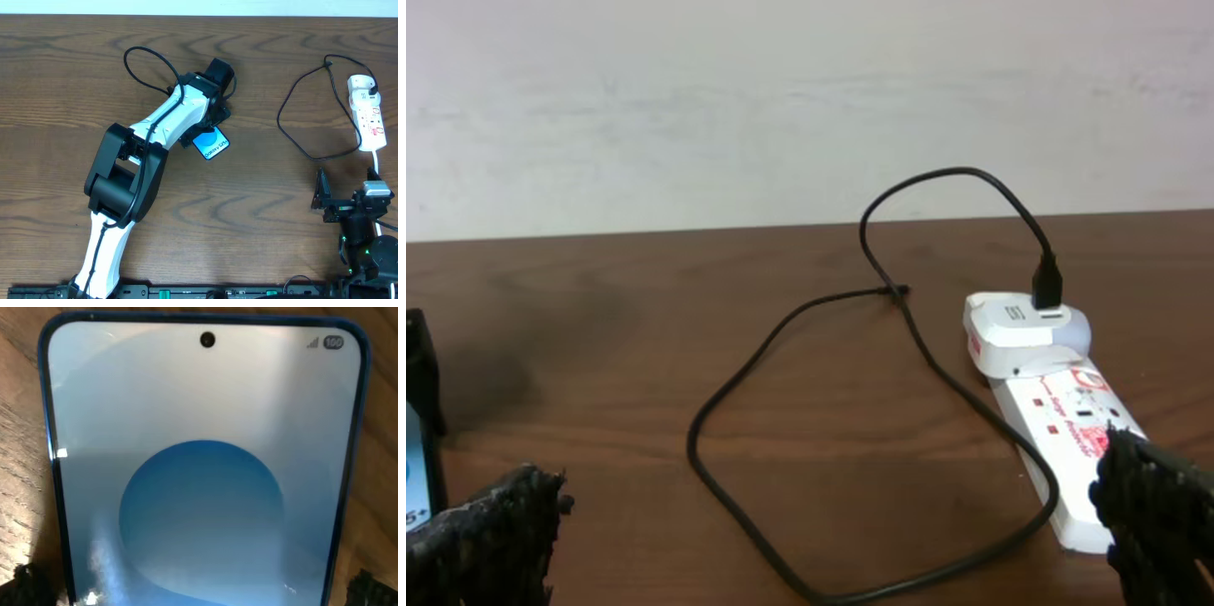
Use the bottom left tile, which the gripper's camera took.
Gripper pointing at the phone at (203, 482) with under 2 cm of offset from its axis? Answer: no
